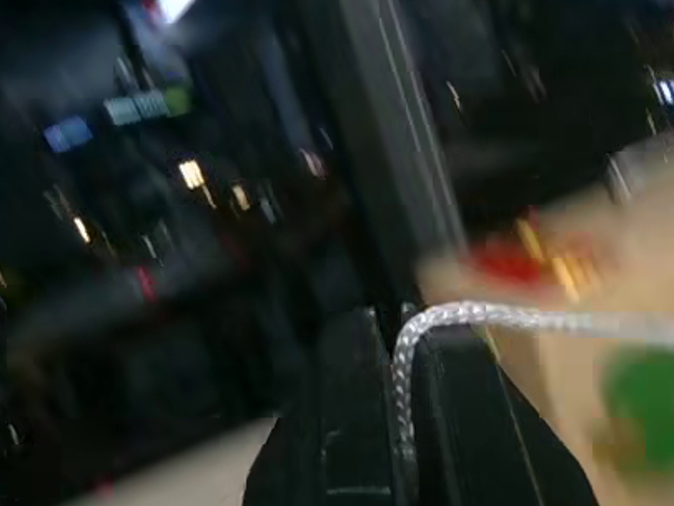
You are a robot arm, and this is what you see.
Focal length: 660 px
closer to camera (the spot at pixel (513, 401) vs the spot at pixel (415, 158))	the spot at pixel (513, 401)
the spot at pixel (287, 421) camera range	2.9 in
the spot at pixel (658, 208) distance to camera	15.8 in
depth reading for the spot at pixel (396, 468)	2.5 in
the spot at pixel (415, 158) to the spot at pixel (491, 373) straight line	27.8 in
